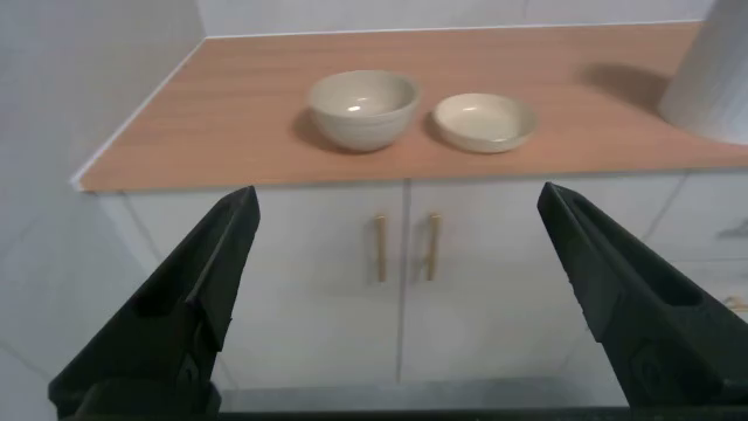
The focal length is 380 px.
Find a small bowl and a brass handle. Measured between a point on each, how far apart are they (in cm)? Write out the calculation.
Small bowl: pixel (362, 99), depth ≈ 56.7 cm
Brass handle: pixel (435, 218), depth ≈ 56.5 cm
Difference across the image ≈ 20.6 cm
Depth difference = 56.7 - 56.5 = 0.2 cm
Distance = sqrt(difference across the image^2 + depth difference^2) = sqrt(20.6^2 + 0.2^2) = 20.6 cm
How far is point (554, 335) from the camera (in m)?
0.85
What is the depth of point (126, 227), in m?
0.58
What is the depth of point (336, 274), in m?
0.68
